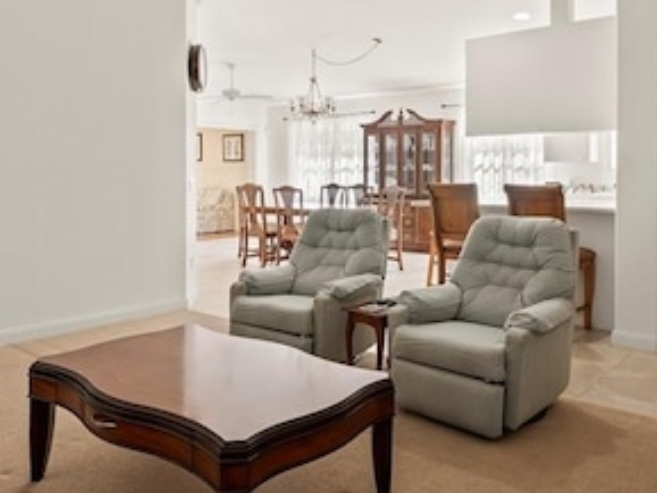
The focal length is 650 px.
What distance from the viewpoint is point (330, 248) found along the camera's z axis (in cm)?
418

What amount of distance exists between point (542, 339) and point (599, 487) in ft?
2.11

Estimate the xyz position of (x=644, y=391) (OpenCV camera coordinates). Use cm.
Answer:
(163, 73, 338)

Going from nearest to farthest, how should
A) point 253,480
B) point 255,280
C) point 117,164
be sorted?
point 253,480, point 255,280, point 117,164

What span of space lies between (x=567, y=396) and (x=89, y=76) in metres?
3.67

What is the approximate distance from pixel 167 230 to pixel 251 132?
697cm

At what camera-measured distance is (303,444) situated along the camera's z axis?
76.0 inches

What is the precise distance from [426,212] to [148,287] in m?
4.73

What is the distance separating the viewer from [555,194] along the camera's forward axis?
438cm

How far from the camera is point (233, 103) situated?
11.2 metres

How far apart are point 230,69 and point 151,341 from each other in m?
7.16

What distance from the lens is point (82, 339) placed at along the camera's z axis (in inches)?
174

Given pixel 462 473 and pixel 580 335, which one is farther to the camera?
pixel 580 335

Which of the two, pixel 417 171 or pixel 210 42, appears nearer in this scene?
pixel 210 42

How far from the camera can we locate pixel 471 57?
5459mm

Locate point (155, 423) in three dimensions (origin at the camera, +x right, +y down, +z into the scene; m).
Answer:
(-0.49, 0.50, 1.98)

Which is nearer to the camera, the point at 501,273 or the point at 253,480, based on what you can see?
the point at 253,480

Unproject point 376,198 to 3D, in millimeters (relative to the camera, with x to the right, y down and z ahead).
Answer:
(684, -694, 9003)

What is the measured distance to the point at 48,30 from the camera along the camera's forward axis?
4.28 meters

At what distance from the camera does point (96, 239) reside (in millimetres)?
4716

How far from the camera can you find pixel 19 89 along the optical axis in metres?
4.19

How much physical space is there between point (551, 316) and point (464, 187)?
2.34 meters

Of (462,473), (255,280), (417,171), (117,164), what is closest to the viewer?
(462,473)
